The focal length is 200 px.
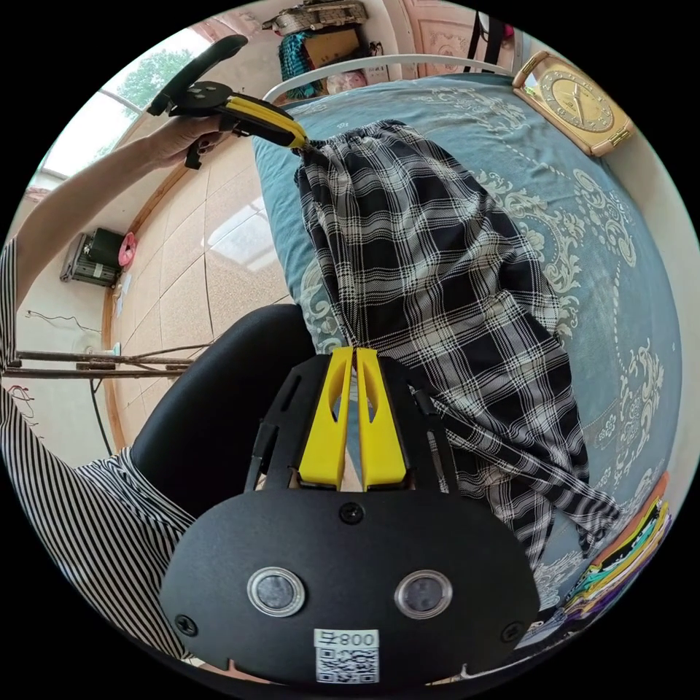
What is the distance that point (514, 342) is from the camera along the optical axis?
18.1cm

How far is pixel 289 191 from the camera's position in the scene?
0.241 metres

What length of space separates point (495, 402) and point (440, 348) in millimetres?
90

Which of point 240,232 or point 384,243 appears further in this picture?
point 240,232

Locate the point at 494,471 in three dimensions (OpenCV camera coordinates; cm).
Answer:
(17.6, 14.5, 19.2)

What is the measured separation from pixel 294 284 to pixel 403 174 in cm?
21.8

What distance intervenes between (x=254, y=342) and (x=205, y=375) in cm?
7.2

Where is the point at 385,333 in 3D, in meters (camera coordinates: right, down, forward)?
(0.034, -0.023, 0.216)

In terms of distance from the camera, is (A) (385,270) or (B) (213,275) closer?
(A) (385,270)

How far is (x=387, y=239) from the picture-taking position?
215 mm

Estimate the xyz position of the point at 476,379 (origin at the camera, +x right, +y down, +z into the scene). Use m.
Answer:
(0.133, 0.027, 0.196)

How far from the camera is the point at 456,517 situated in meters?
0.041

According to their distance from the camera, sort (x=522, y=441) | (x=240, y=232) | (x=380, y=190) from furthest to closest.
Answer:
1. (x=240, y=232)
2. (x=380, y=190)
3. (x=522, y=441)

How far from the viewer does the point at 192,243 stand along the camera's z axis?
3.305 feet

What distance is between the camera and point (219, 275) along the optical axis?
0.926 m

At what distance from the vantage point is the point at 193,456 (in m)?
0.178

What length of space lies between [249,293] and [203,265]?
475 millimetres

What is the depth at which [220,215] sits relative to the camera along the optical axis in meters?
0.961

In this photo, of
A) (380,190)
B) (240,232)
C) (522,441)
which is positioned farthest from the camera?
(240,232)

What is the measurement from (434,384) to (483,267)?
14.4 centimetres

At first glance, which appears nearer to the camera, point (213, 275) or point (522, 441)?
point (522, 441)

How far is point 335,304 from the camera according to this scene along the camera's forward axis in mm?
220

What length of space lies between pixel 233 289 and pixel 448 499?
1128 millimetres
